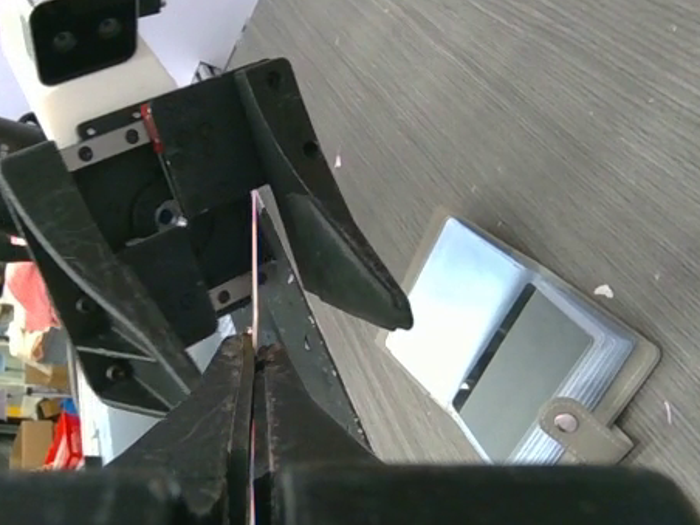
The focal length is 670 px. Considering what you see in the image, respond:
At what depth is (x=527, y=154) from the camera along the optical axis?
15.94 inches

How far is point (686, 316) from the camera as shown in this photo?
31.1 centimetres

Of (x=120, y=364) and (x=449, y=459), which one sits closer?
(x=120, y=364)

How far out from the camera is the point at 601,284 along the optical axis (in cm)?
34.8

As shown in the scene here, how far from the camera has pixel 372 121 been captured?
0.54m

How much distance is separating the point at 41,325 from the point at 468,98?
0.95 metres

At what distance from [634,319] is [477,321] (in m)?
0.08

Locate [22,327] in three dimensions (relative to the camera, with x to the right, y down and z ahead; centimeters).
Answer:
(-60.3, 12.0, 117.0)

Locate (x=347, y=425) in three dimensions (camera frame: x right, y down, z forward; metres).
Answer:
(-0.003, 0.119, 0.490)

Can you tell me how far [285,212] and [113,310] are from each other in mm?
90

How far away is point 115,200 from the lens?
0.26m

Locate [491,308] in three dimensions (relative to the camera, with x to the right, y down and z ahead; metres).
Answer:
(0.077, 0.026, 0.383)

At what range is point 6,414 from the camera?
3.83 metres

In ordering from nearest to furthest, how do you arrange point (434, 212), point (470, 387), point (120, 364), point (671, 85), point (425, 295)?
point (120, 364), point (671, 85), point (470, 387), point (425, 295), point (434, 212)

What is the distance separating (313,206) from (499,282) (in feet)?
0.52

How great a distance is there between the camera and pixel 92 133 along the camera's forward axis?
0.25 metres

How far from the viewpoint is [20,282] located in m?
1.07

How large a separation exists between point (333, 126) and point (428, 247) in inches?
7.45

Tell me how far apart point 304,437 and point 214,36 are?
865 mm

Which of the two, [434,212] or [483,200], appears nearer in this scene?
[483,200]

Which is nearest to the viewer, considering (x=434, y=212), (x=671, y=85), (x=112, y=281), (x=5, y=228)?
(x=112, y=281)

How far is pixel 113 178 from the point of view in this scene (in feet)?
0.84

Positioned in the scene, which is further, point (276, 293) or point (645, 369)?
point (276, 293)
